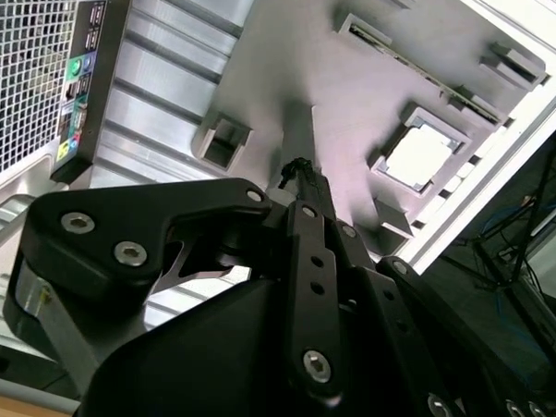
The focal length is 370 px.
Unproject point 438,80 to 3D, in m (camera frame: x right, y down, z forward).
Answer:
(0.126, -0.100, 0.285)

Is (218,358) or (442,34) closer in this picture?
(218,358)

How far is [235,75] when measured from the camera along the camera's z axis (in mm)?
291

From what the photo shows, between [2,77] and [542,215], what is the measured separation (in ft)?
4.151

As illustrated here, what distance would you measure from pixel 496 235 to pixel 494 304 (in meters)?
0.435

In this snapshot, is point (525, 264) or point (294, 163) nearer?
point (294, 163)

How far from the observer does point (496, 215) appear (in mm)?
1303

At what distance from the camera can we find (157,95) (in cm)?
30.8

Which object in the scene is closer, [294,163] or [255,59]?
[294,163]

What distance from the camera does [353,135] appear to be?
31.2cm

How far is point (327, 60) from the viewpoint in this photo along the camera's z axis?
0.924ft

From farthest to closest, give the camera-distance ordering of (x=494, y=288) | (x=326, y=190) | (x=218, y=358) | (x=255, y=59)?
(x=494, y=288) > (x=255, y=59) > (x=326, y=190) > (x=218, y=358)

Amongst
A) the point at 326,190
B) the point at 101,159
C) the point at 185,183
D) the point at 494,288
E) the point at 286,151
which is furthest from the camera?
the point at 494,288

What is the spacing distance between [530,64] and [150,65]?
28.4 centimetres

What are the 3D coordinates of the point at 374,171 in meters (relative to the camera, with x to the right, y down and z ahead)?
(0.083, -0.032, 0.315)

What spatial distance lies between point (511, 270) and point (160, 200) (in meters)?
1.292

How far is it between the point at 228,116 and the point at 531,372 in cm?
214.8

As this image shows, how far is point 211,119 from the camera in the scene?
1.019ft

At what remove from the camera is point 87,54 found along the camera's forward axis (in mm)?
261

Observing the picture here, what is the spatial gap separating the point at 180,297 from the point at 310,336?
1.265 feet

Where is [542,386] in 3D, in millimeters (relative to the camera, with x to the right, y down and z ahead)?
(1345, 902, 1832)

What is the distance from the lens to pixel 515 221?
1203 millimetres

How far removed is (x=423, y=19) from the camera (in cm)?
26.4
